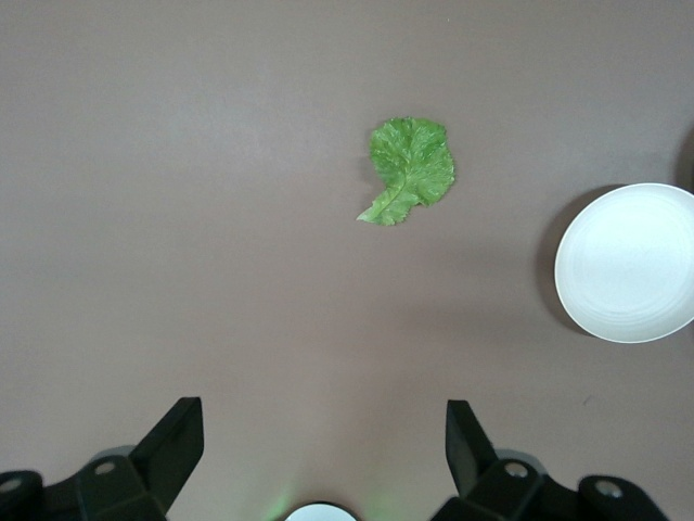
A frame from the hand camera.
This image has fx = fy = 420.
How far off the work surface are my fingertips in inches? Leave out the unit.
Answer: 18.6
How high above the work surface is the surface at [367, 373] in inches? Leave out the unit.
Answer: 0.0
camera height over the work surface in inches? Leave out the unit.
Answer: 24.4
